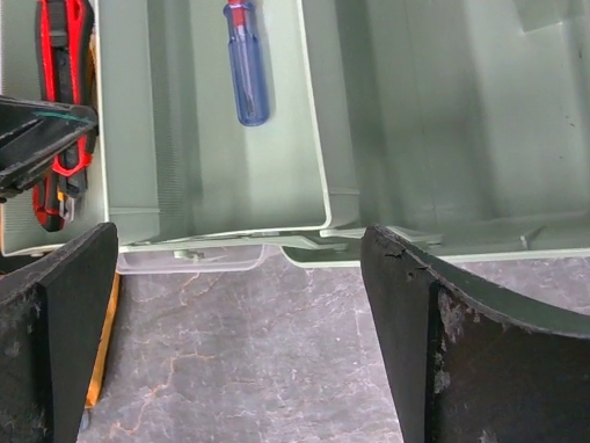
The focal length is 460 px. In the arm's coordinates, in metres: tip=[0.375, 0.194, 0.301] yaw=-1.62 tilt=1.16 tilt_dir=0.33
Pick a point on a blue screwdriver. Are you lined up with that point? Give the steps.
Blue screwdriver: at (247, 63)
Where the gripper would land if lowered straight down: (464, 237)
Error right in the image ≈ -0.108 m
Error up in the image ≈ 0.133 m
Image right, in the arm's axes = (cos(yaw), sin(yaw)) = (cos(-1.62), sin(-1.62)) = (-0.049, -0.999)
Image up, in the arm's axes = (-sin(yaw), cos(yaw)) = (0.999, -0.049)
Move = error right × image right + error up × image up = -0.108 × (-0.049, -0.999) + 0.133 × (0.999, -0.049) = (0.138, 0.101) m
Goal = tip + move = (0.375, 0.194) + (0.138, 0.101) = (0.513, 0.295) m
Length of the move = √(0.138² + 0.101²) = 0.171 m
Lined up (within 0.02 m)? 0.171 ≥ 0.02, so no
